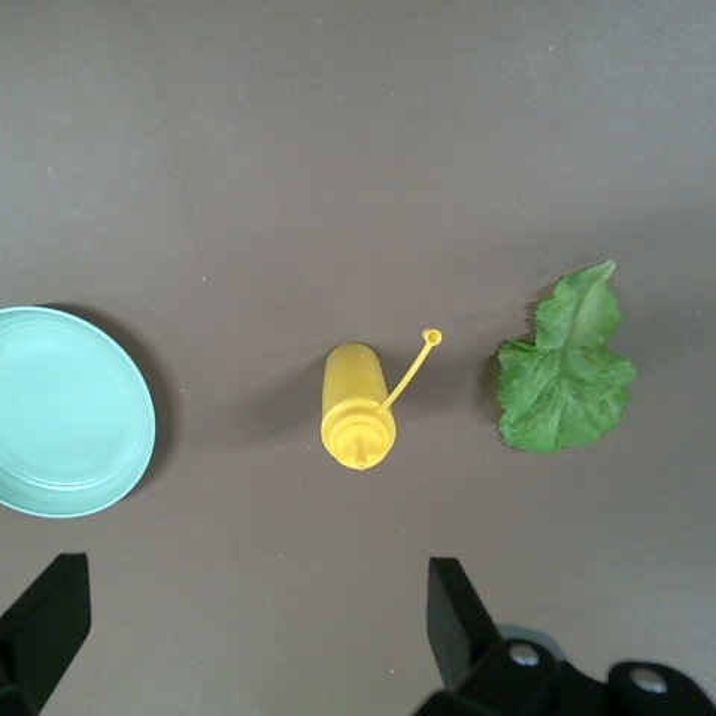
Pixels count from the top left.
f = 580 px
Operator: To swap the places of the yellow squeeze bottle at 360,431 and the green lettuce leaf, which way in the image must the yellow squeeze bottle at 360,431 move, left or right?
Robot: right
Operator: Which border of the image, left or right, is nearer to the mint-green plate at 41,406?
Robot: left
Operator: Suppose the right side of the image were blacked out. Would the green lettuce leaf be hidden?
Robot: yes
Operator: Suppose the picture is rotated 180 degrees. Which side of the gripper would the yellow squeeze bottle at 360,431 then be on, right or left?
Robot: left
